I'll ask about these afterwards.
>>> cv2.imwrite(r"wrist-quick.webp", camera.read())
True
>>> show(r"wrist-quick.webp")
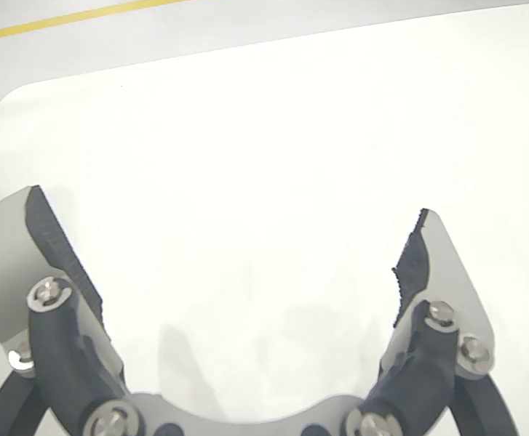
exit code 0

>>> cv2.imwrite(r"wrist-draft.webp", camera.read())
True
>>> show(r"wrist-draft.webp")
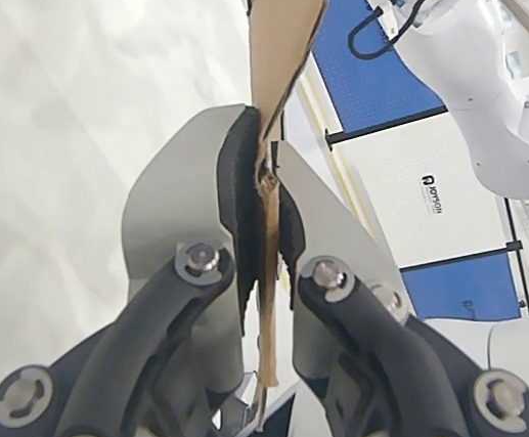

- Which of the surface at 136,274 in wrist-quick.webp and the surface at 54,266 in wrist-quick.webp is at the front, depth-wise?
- the surface at 54,266 in wrist-quick.webp
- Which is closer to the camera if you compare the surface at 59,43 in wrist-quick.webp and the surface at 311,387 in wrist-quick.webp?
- The surface at 311,387 in wrist-quick.webp is closer to the camera.
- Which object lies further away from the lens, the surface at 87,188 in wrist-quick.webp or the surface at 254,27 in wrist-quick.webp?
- Farther: the surface at 254,27 in wrist-quick.webp
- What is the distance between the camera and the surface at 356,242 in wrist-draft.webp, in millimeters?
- Roughly 102 mm from the viewpoint.
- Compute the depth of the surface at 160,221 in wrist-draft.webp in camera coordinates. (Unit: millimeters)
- Estimated at 101 mm.
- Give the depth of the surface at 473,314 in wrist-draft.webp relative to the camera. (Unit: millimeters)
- The surface at 473,314 in wrist-draft.webp sits about 4001 mm away.
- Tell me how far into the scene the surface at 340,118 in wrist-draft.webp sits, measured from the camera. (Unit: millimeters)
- It's about 3462 mm away.
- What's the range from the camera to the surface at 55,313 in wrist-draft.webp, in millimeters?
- Roughly 255 mm from the viewpoint.
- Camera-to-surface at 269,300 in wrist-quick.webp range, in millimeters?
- Around 219 mm.
